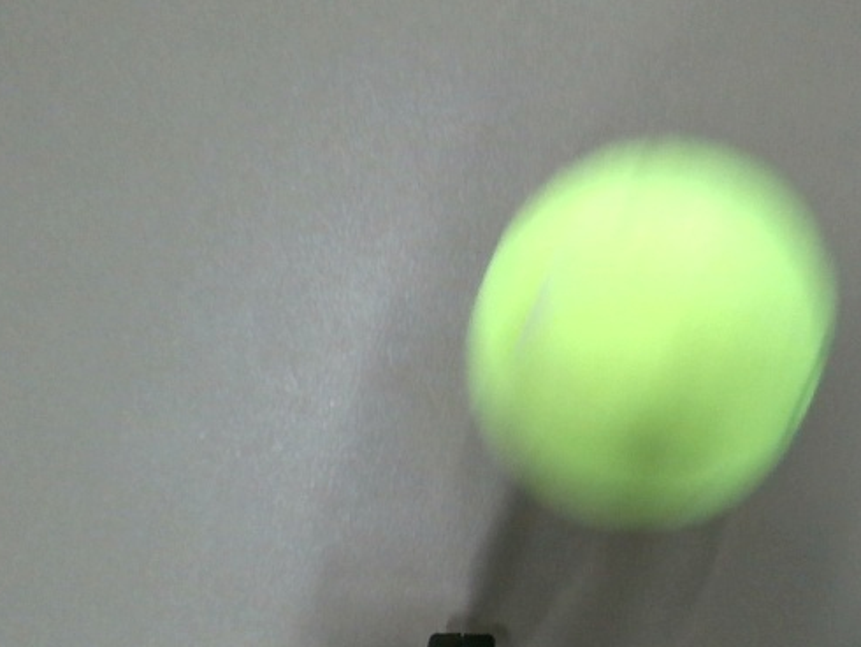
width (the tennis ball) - 80mm
